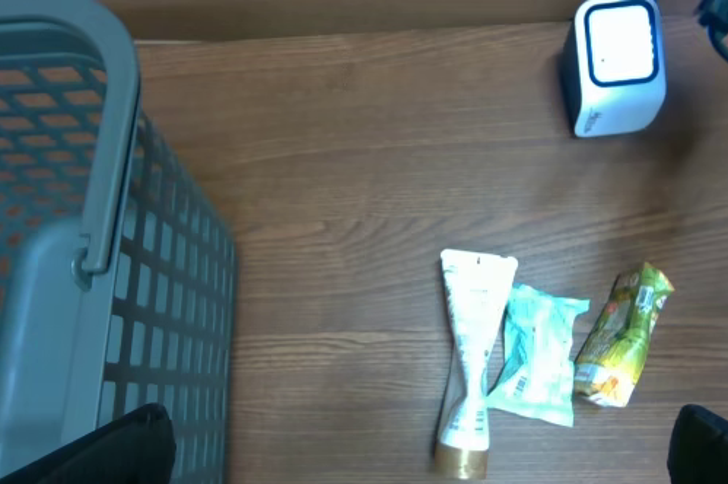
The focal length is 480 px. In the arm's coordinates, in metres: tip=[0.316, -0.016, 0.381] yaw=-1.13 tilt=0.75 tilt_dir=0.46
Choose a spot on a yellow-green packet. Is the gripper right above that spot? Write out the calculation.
Yellow-green packet: at (613, 352)
Going straight down, the gripper lands at: (418, 412)
Gap right in the picture ≈ 0.175 m
Gap up in the picture ≈ 0.053 m
Picture right, in the arm's axes = (cos(yaw), sin(yaw)) = (cos(-1.13), sin(-1.13)) = (0.427, -0.904)
Picture up, in the arm's axes = (-sin(yaw), cos(yaw)) = (0.904, 0.427)
Move = gap right * picture right + gap up * picture up = 0.175 * (0.427, -0.904) + 0.053 * (0.904, 0.427) = (0.123, -0.136) m
Target = tip + move = (0.316, -0.016) + (0.123, -0.136) = (0.439, -0.152) m
Length of the move = sqrt(0.123^2 + (-0.136)^2) = 0.183 m
Lined up (within 0.02 m)? 0.183 >= 0.02, so no
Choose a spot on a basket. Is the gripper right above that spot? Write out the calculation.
Basket: at (92, 254)
Going straight down, the gripper lands at: (418, 412)
Gap right in the picture ≈ -0.154 m
Gap up in the picture ≈ 0.074 m
Picture right, in the arm's axes = (cos(yaw), sin(yaw)) = (cos(-1.13), sin(-1.13)) = (0.427, -0.904)
Picture up, in the arm's axes = (-sin(yaw), cos(yaw)) = (0.904, 0.427)
Move = gap right * picture right + gap up * picture up = -0.154 * (0.427, -0.904) + 0.074 * (0.904, 0.427) = (0.001, 0.171) m
Target = tip + move = (0.316, -0.016) + (0.001, 0.171) = (0.317, 0.155) m
Length of the move = sqrt(0.001^2 + 0.171^2) = 0.171 m
Lined up (within 0.02 m)? 0.171 >= 0.02, so no
